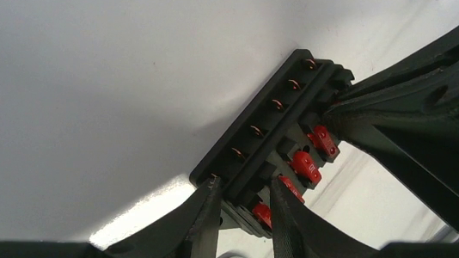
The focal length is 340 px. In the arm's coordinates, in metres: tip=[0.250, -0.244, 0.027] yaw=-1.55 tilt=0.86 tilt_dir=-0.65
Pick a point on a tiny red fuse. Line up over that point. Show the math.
Tiny red fuse: pixel (260, 211)
Spot straight below the gripper: (230, 182)
Offset right in the image ≈ 0.010 m
Offset up in the image ≈ -0.013 m
Image right, in the arm's axes = (cos(yaw), sin(yaw)) = (cos(-1.55), sin(-1.55)) = (0.021, -1.000)
Image up, in the arm's axes = (-sin(yaw), cos(yaw)) = (1.000, 0.021)
Move = offset right × image right + offset up × image up = 0.010 × (0.021, -1.000) + (-0.013) × (1.000, 0.021) = (-0.013, -0.010) m
New position = tip + move = (0.250, -0.244) + (-0.013, -0.010) = (0.237, -0.254) m
Length of the move = √((-0.013)² + (-0.010)²) = 0.016 m
Lined up before moving (within 0.02 m)? 0.016 < 0.02, so yes
